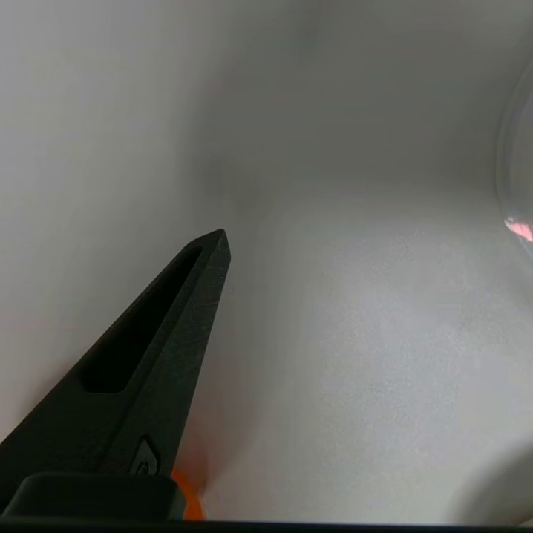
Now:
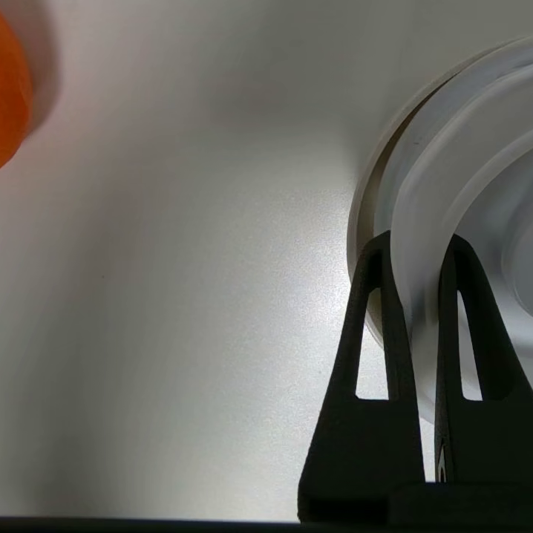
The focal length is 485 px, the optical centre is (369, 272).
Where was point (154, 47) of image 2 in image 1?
[302, 470]
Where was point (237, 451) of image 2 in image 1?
out of view
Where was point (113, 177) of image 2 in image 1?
out of view
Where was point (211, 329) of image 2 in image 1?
out of view
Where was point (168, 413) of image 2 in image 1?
out of view
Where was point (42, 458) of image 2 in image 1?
out of view
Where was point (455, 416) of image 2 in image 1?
on the gripper
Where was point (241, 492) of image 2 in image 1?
out of view
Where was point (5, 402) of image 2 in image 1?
out of view
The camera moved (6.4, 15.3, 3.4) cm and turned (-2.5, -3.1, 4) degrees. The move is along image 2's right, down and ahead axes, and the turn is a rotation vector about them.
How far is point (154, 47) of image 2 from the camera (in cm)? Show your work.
In image 1: (302, 470)
Lens distortion: small
Corrected for the turn = (302, 470) rotated by (2.5, 3.1, -4) degrees = (342, 448)
Shift in y = 448 − 47 = 401 px
Pixels from centre = 448 − 272 = 176 px
Depth = (focal length × move down − pixels from centre × move ahead) ÷ shift = (485 × 15.3 − 176 × 3.4) ÷ 401 = (7420.5 − 598.4) ÷ 401 = 6822.1 ÷ 401 = 17.0 cm
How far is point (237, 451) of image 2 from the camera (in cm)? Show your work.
In image 1: out of view, so can't triangulate
Depth by eye ≈ 23.0 cm
